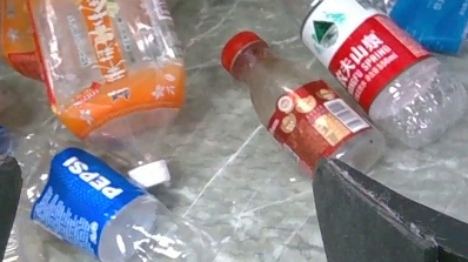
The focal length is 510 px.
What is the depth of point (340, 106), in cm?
36.3
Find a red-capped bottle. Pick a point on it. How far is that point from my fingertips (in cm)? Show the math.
Where the fingertips would meet: pixel (165, 170), depth ≈ 14.9 cm
Red-capped bottle: pixel (316, 125), depth ≈ 35.6 cm
Forward = object depth - fingertip depth = 35.6 - 14.9 = 20.7 cm
Right of the fingertips ≈ 9.7 cm
Down from the fingertips ≈ -0.5 cm
Straight-line distance = √(forward² + right² + down²) = √(20.7² + 9.7² + (-0.5)²) = 22.9 cm
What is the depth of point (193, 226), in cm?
38.3
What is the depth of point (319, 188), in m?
0.15
